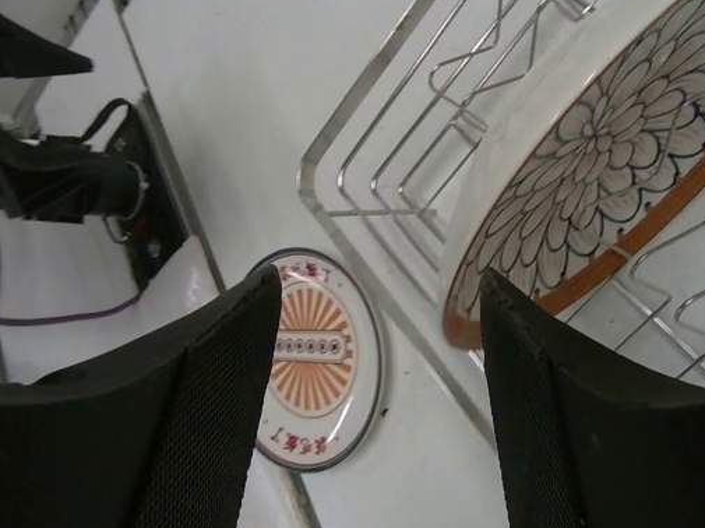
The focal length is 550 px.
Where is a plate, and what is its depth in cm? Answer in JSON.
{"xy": [320, 405], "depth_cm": 44.3}
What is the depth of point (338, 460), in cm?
41.4
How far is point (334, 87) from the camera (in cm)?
47.4
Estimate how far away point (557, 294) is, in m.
0.30
